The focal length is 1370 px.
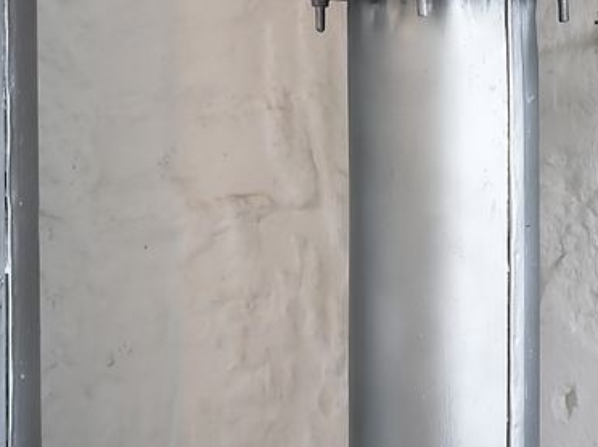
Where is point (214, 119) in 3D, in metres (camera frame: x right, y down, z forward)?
(-0.09, -0.11, 1.43)

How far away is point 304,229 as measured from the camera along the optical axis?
1.42 meters

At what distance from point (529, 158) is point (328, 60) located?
0.36 m

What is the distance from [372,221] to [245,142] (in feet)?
1.16

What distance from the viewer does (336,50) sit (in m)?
1.42

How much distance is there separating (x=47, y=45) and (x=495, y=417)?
2.12ft

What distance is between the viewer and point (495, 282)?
3.53 feet

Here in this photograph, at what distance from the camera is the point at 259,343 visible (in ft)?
4.68

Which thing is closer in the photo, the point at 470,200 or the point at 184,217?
the point at 470,200

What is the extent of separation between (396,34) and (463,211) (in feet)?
0.49

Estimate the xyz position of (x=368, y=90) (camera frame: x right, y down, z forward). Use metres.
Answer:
(0.06, -0.11, 1.10)

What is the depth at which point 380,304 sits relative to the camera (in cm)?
110

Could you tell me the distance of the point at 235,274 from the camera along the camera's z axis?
1.43 meters

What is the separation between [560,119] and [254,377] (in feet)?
1.35

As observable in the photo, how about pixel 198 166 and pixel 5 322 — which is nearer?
pixel 5 322

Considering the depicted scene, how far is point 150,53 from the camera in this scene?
1.43 m

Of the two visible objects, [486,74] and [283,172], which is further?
[283,172]

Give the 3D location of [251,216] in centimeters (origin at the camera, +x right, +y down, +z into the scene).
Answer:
(-5, -1, 143)

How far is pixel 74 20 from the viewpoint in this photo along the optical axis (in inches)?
56.6

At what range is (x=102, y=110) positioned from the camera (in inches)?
56.6

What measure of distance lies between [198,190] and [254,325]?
15 centimetres
